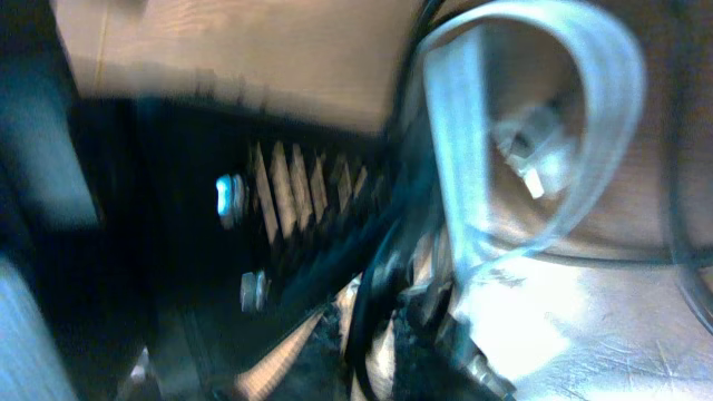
what depth is point <459, 248> at
Answer:
Roughly 8.2in.
what depth is point <579, 139> at
Answer:
Roughly 6.7in.
what depth is point <143, 150> at
Answer:
Roughly 2.5in.
what depth is point <332, 153> at
Answer:
Roughly 3.4in.
what depth is point <183, 218> at
Answer:
Roughly 2.7in.
